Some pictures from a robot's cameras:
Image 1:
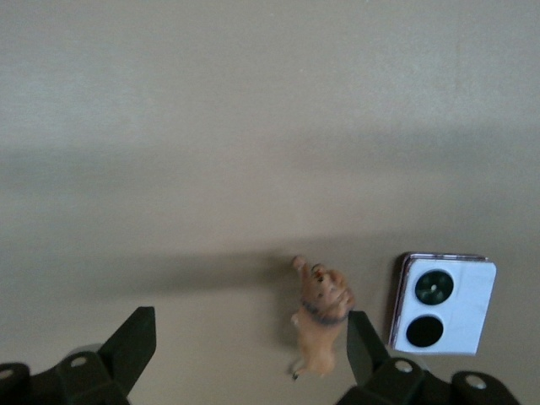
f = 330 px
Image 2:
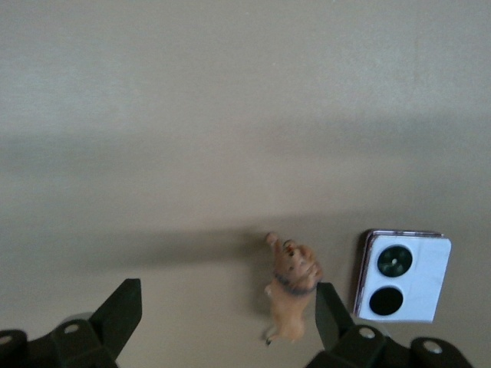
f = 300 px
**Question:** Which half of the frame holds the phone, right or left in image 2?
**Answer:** right

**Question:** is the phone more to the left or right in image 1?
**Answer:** right

